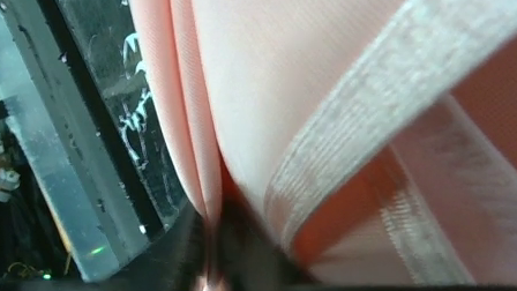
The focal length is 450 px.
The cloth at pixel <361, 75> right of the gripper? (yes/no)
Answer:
yes
